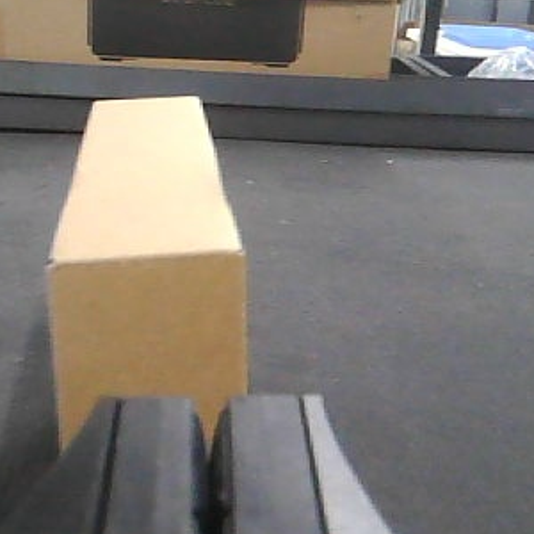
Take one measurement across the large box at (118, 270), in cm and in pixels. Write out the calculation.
Actual span: about 5.4 cm
Opposite edges: (49, 273), (244, 266)
Span in the image = sqrt((244 - 49)^2 + (273 - 266)^2) = 195 px
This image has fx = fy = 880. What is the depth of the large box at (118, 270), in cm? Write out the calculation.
Depth = focal length * actual span / span in the image = 880 * 5.4 / 195 = 24.4 cm
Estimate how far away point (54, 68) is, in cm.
98.6
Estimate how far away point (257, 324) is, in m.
0.559
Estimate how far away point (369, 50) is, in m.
1.037
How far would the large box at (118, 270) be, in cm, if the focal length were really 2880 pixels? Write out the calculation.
Depth = focal length * actual span / span in the image = 2880 * 5.4 / 195 = 79.8 cm
